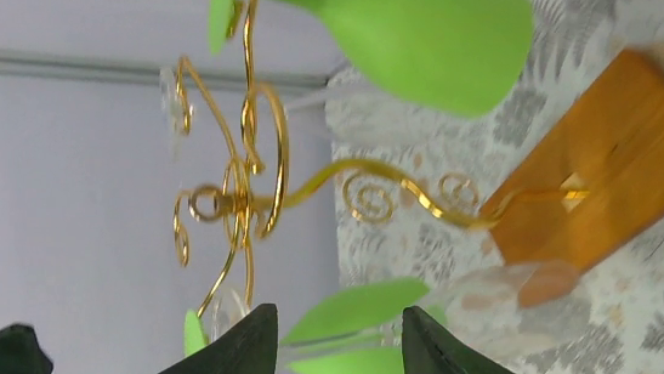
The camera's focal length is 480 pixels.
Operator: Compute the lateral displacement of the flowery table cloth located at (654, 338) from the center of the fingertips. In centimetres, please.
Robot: 25.3 centimetres right
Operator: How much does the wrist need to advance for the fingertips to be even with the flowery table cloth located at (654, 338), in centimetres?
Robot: 11.0 centimetres
